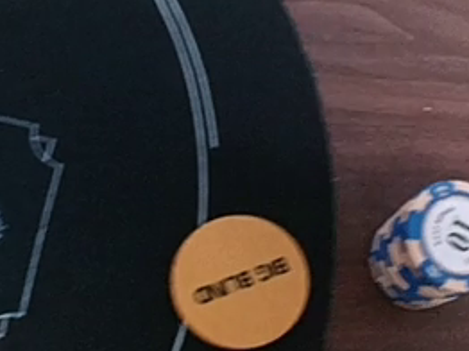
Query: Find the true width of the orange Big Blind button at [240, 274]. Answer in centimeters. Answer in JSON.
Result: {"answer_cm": 4.9}
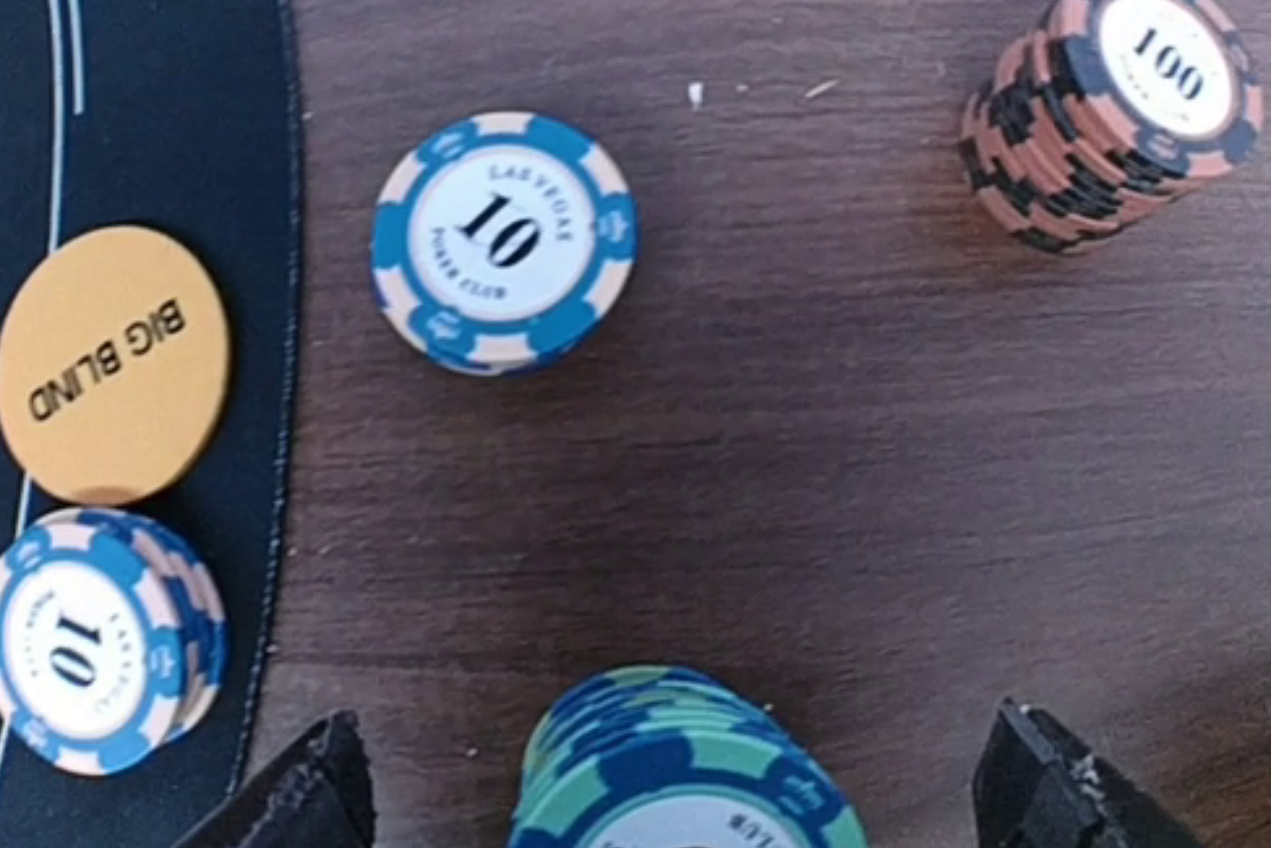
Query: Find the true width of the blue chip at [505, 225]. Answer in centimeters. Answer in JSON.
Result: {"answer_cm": 4.1}
